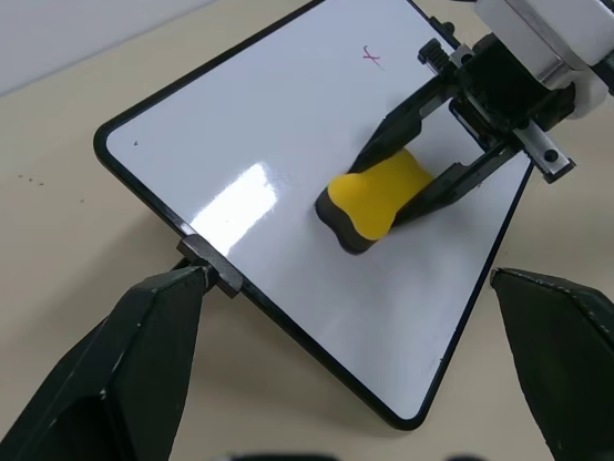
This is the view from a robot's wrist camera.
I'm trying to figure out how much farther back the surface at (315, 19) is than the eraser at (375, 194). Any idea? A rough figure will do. 47 mm.
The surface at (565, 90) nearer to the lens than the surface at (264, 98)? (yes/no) Yes.
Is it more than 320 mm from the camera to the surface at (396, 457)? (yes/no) No.
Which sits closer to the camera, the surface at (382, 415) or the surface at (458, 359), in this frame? The surface at (382, 415).
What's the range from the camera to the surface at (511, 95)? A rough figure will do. 203 mm.
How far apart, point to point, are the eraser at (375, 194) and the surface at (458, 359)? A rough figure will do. 99 mm.
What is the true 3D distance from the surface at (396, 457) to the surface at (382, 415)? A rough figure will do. 20 mm.
